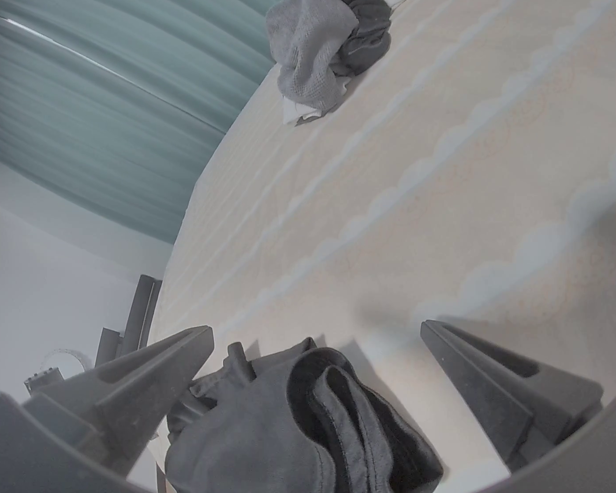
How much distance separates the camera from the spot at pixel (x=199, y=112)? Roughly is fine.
About 1.29 m from the camera.
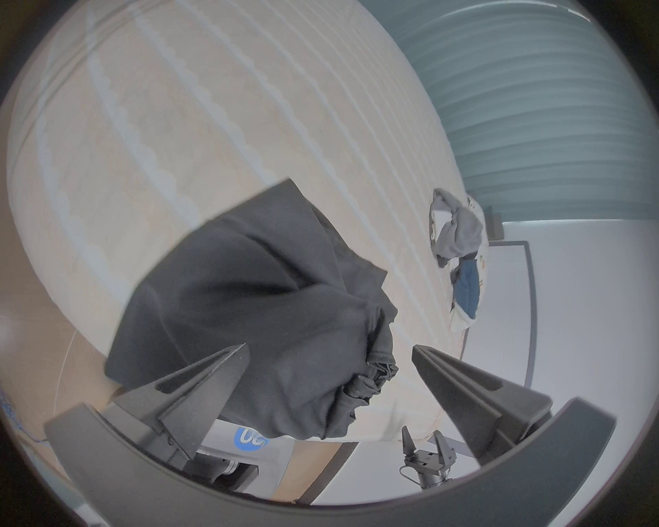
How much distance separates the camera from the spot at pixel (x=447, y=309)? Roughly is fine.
About 0.56 m from the camera.
